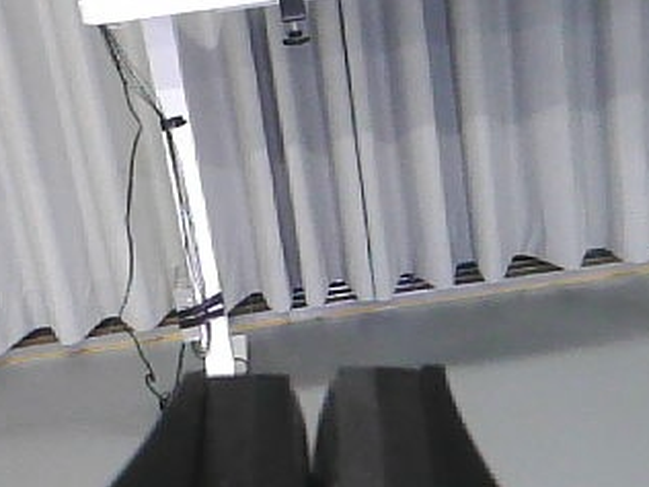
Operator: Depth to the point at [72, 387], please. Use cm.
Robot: It's 204 cm away.
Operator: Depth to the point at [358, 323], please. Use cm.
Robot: It's 216 cm away.
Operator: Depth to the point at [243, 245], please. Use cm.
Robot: It's 216 cm away.
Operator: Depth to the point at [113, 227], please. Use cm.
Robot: It's 209 cm away.
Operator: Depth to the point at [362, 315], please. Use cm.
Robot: It's 219 cm away.
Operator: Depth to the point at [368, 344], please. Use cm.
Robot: It's 208 cm away.
